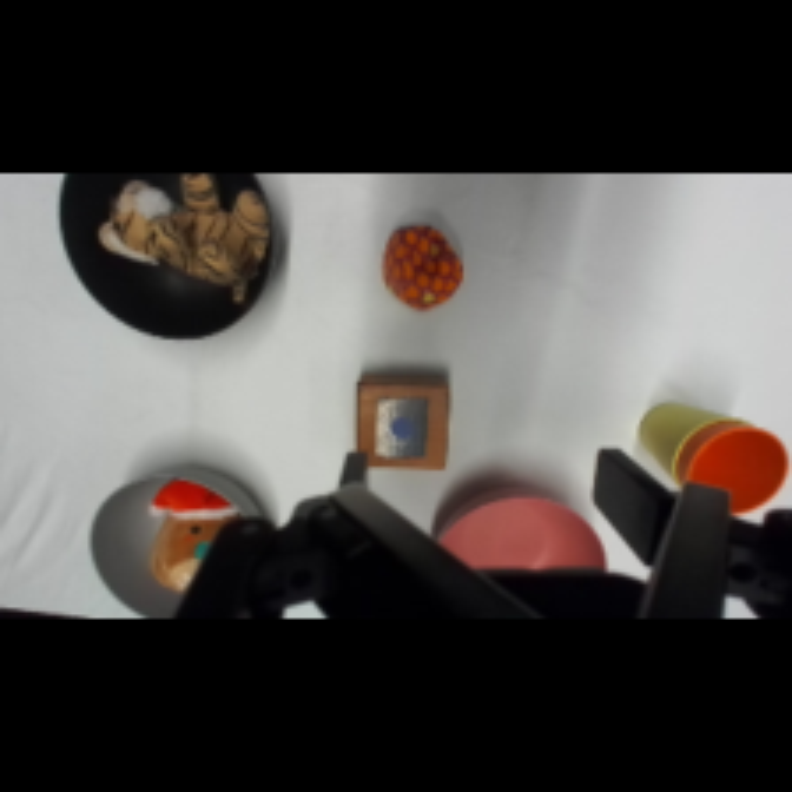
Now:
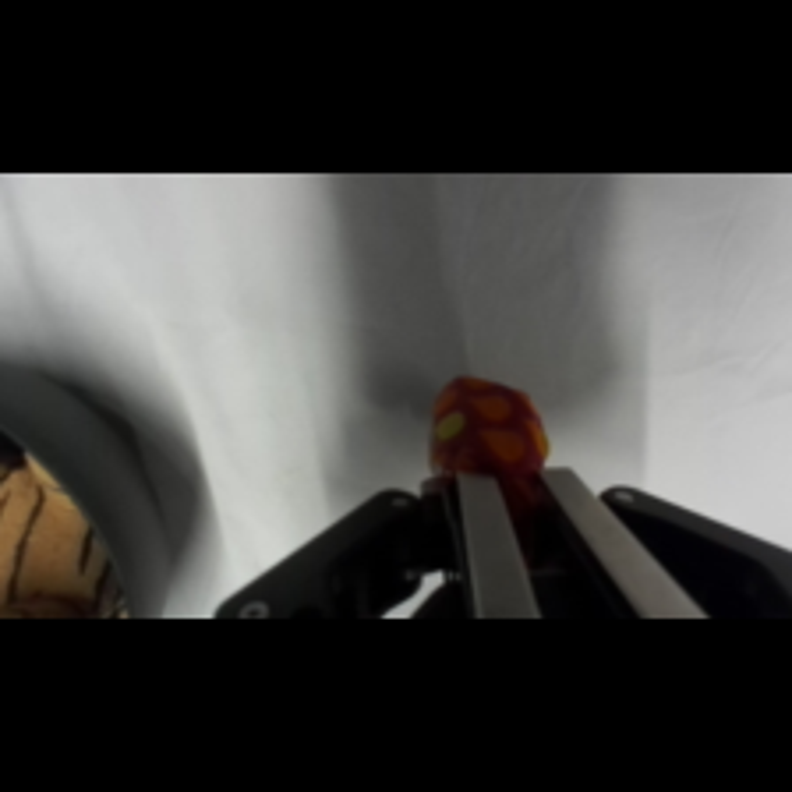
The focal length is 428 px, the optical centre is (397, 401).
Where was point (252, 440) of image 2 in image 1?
[316, 234]
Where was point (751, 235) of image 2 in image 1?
[537, 205]
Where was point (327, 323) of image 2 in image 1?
[363, 191]
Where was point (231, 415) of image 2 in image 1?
[310, 220]
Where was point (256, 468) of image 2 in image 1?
[313, 248]
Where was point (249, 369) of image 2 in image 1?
[325, 201]
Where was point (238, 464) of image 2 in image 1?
[306, 244]
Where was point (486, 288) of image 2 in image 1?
[431, 195]
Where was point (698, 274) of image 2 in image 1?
[514, 215]
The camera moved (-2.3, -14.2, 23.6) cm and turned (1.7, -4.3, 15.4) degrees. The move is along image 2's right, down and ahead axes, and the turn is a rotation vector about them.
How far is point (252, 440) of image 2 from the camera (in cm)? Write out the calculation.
Same point in image 1: (316, 234)
Lens distortion: small
Corrected for the turn = (316, 234) rotated by (-1.7, 4.3, -15.4) degrees = (311, 273)
Parallax in y = 273 - 440 = -167 px
Pixels from centre = 273 - 401 = -128 px
Depth = (focal length × move down - pixels from centre × move ahead) / parallax = (428 × (-14.2) - (-128) × 23.6) / (-167) = (-6077.6 - (-3020.8)) / (-167) = -3056.8 / (-167) = 18.3 cm
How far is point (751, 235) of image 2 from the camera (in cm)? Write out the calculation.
Same point in image 1: (537, 205)
Lens distortion: small
Corrected for the turn = (537, 205) rotated by (-1.7, 4.3, -15.4) degrees = (514, 181)
Parallax in x = 514 - 751 = -237 px
Pixels from centre = 514 - 397 = 117 px
Depth = (focal length × move right - pixels from centre × move ahead) / parallax = (428 × (-2.3) - 117 × 23.6) / (-237) = (-984.4 - 2761.2) / (-237) = -3745.6 / (-237) = 15.8 cm
